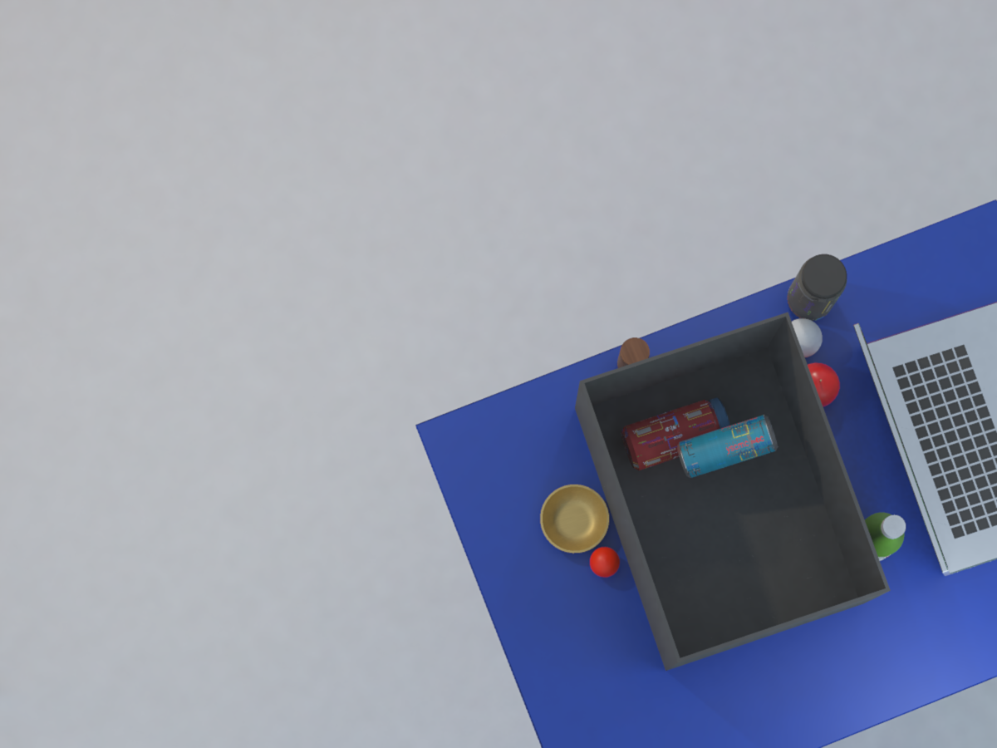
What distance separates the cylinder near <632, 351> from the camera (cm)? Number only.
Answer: 307
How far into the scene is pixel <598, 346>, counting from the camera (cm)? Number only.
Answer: 405
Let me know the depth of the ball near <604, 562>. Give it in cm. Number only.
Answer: 306
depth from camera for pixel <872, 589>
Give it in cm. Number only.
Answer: 296
